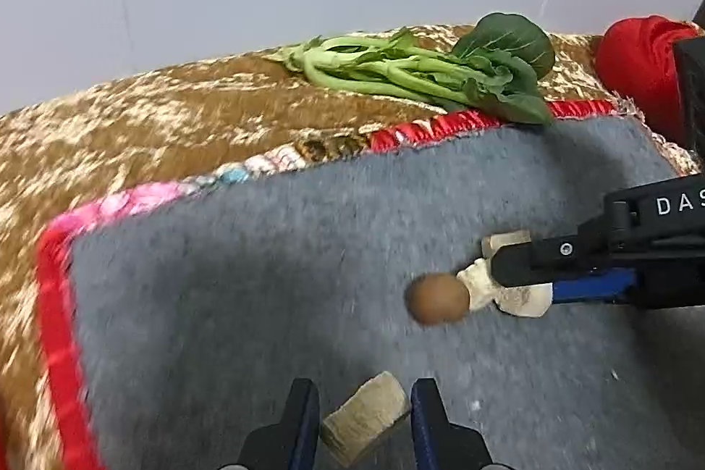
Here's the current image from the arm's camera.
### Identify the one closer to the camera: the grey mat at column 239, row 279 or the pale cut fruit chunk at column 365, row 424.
The pale cut fruit chunk.

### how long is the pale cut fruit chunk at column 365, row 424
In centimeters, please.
Around 2.6 centimeters.

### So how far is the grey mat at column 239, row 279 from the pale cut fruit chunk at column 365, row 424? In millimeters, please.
Around 95 millimeters.

